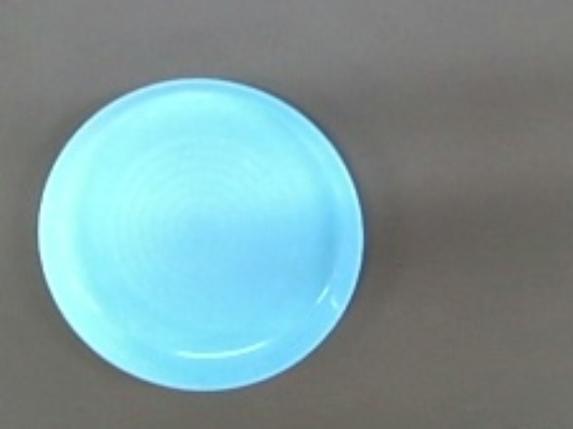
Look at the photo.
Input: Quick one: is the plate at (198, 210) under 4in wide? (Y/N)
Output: N.
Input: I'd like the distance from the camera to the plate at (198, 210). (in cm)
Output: 57.0cm.
